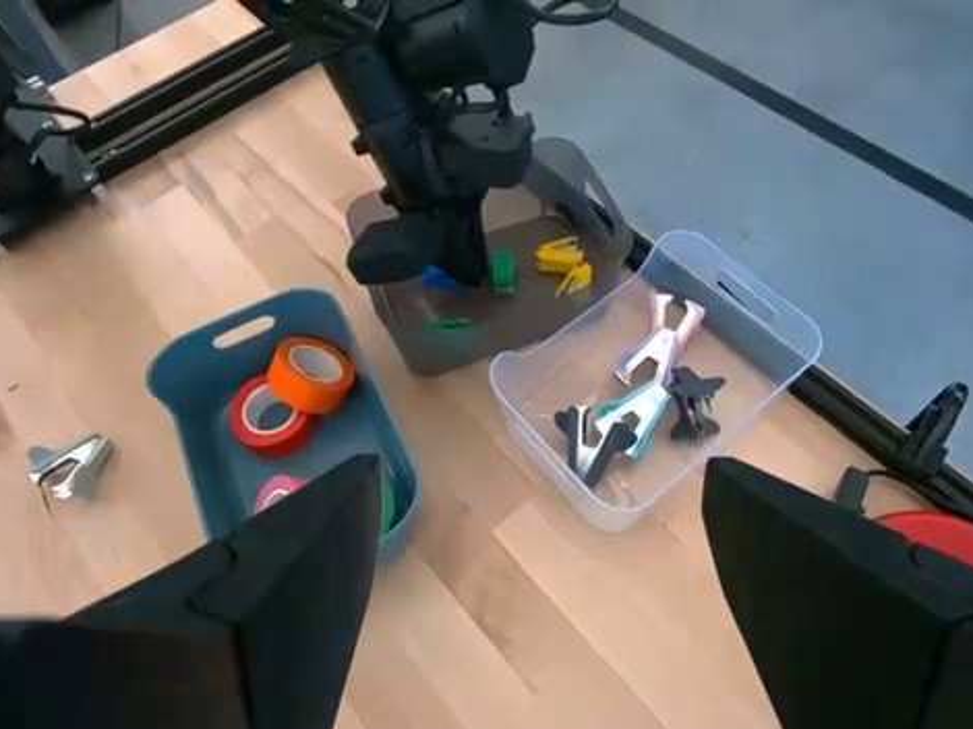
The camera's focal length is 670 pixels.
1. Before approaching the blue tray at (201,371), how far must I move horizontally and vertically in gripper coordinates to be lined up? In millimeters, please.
The gripper should go 222 mm left and 120 mm down.
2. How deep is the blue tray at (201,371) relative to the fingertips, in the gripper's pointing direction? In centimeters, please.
Approximately 37.1 cm.
